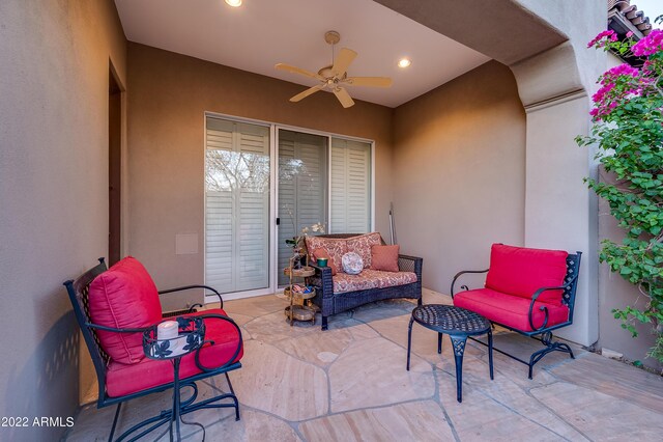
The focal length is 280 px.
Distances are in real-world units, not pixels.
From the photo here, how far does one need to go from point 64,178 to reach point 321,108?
3.51 m

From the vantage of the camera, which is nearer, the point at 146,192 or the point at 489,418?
the point at 489,418

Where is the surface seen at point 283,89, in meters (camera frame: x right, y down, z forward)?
(-0.71, -1.93, 4.08)

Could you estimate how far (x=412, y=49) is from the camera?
3.27 m

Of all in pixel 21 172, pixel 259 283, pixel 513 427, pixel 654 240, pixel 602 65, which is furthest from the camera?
pixel 259 283

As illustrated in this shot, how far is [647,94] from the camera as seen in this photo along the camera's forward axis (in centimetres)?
197

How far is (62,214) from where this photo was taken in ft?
4.89

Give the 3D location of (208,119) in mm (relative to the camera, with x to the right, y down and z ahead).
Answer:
(-1640, -1349, 3705)

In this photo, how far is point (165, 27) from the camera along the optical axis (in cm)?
295

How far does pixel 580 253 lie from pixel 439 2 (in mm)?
2298

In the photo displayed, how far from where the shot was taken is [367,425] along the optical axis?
157 centimetres

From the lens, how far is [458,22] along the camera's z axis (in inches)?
84.7

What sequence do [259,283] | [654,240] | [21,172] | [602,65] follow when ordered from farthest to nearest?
[259,283], [602,65], [654,240], [21,172]

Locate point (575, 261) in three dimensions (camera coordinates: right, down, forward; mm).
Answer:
(2063, 346, 2346)

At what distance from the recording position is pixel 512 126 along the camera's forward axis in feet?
10.6

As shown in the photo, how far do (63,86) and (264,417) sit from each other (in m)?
2.18

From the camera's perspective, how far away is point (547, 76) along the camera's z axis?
2564 millimetres

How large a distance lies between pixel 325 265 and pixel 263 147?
6.78 feet

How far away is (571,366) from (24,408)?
11.1 ft

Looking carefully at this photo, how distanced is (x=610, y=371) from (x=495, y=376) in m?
0.95

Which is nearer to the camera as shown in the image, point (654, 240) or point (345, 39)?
point (654, 240)

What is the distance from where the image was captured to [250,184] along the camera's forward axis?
156 inches

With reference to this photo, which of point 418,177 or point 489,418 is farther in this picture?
point 418,177
